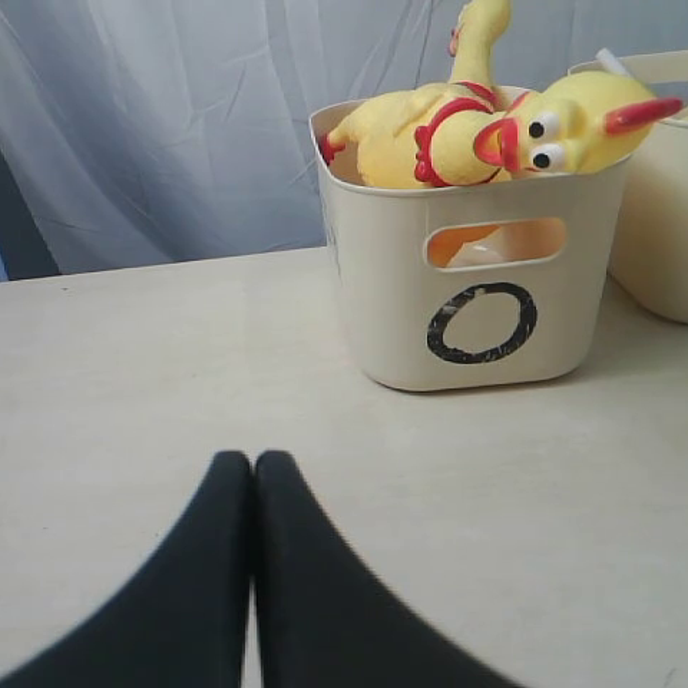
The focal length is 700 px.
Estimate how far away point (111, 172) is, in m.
0.910
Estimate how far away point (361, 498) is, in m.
0.387
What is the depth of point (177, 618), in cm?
7.0
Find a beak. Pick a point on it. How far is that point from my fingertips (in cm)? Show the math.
Where the fingertips would meet: pixel (257, 500), depth ≈ 12.0 cm
Beak: pixel (496, 144), depth ≈ 28.2 cm
Ahead = object depth − fingertip depth = 28.2 − 12.0 = 16.2 cm
Right of the fingertips ≈ 9.7 cm
Down from the fingertips ≈ -9.9 cm
Total distance = √(ahead² + right² + down²) = √(16.2² + 9.7² + (-9.9)²) = 21.3 cm
